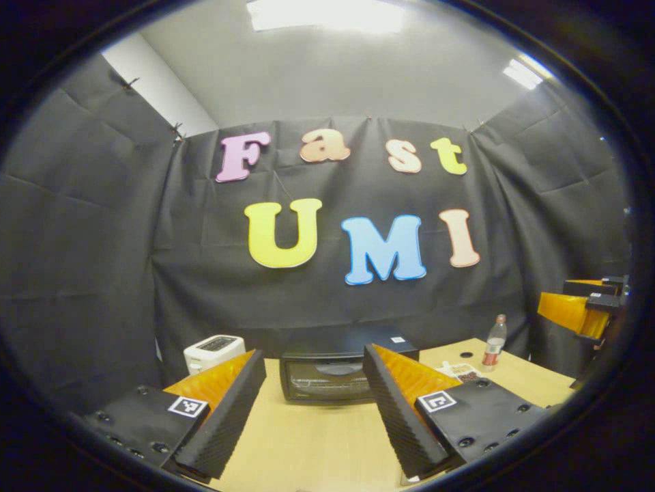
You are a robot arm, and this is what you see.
spatial distance the surface at <170, 115> to the surface at <142, 292>:
171.8 centimeters.
range to the surface at <261, 311>:
88.0 centimeters.
est. distance the surface at <138, 330> to the surface at <147, 197>:
75.2 centimeters.
proximity winner the surface at <147, 197> vs the surface at <138, 330>:
The surface at <138, 330>.
closer one (the surface at <142, 292>, the surface at <190, 184>):
The surface at <142, 292>.
